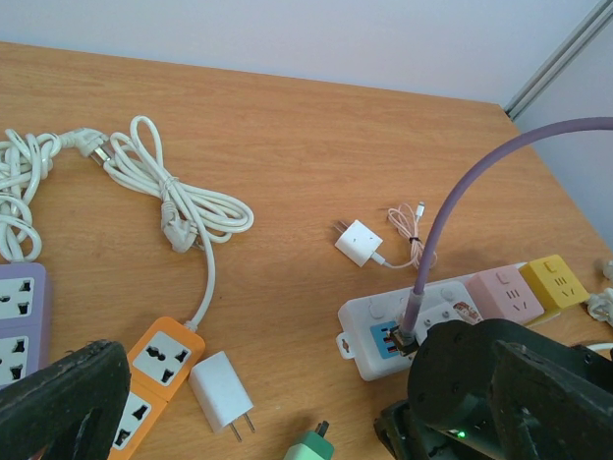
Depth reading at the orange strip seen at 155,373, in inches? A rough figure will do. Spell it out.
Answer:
twelve inches
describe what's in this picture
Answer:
A wooden table holds several colourful power strips, white chargers and bundled cables, with dark gripper parts along the bottom edge.
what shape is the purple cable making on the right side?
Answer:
It bends in a curved arc.
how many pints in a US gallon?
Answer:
8 pints
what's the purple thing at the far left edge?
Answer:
It's a power strip with white socket panels.
